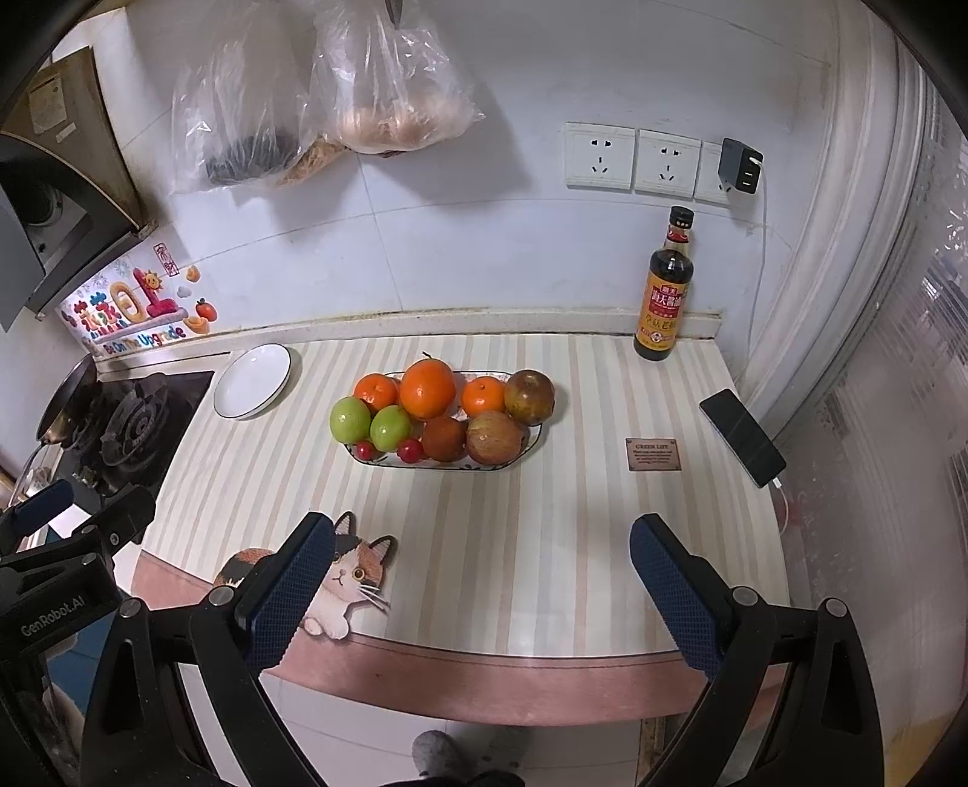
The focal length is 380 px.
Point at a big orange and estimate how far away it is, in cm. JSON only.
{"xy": [428, 389], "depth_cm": 46.6}
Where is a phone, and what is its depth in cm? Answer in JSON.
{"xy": [754, 449], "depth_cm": 42.5}
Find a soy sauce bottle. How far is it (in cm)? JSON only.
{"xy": [670, 266], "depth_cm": 42.2}
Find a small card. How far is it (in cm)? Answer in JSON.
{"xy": [647, 454], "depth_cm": 45.4}
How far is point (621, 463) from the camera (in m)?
0.45
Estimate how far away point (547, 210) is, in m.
0.44
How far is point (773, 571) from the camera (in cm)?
33.0
